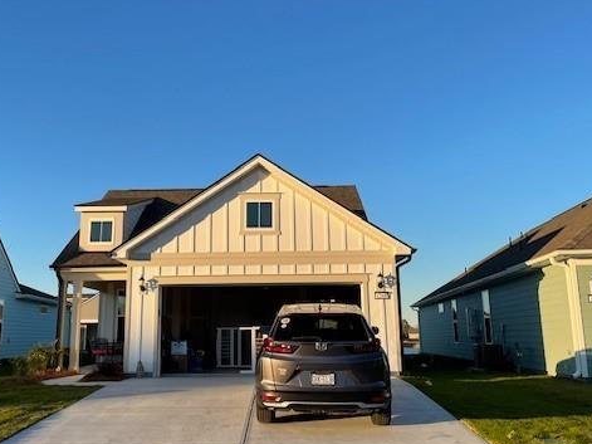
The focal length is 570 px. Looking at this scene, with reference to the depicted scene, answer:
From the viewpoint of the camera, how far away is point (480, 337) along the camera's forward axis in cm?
2197

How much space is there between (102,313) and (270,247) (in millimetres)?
9236

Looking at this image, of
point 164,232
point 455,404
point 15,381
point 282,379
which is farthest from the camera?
point 164,232

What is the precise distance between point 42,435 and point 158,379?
23.1ft

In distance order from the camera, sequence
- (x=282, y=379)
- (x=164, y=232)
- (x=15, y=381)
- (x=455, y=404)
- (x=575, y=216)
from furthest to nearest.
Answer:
(x=575, y=216) > (x=164, y=232) > (x=15, y=381) > (x=455, y=404) > (x=282, y=379)

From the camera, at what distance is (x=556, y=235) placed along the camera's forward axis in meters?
17.6

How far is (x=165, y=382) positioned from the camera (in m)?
13.8

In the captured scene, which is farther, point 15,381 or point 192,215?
point 192,215

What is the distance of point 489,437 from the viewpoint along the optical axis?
7.62 m

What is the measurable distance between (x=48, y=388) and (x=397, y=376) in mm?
8474

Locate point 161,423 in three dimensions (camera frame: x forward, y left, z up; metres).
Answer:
(8.63, 2.07, -3.09)

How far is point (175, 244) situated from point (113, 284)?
6179 mm

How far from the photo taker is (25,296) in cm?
2626

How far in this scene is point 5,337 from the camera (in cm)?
2450

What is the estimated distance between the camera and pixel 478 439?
7643 millimetres

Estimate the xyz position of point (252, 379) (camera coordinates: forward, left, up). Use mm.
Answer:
(14644, 1145, -4058)

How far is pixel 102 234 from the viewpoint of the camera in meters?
18.6

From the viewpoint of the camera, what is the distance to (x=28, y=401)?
33.8ft

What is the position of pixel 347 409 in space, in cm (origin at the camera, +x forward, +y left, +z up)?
(757, -67, -247)

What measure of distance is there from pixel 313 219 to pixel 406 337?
52.3 metres

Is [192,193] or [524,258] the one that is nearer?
[524,258]

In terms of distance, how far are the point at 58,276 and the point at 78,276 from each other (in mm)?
802

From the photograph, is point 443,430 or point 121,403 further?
point 121,403
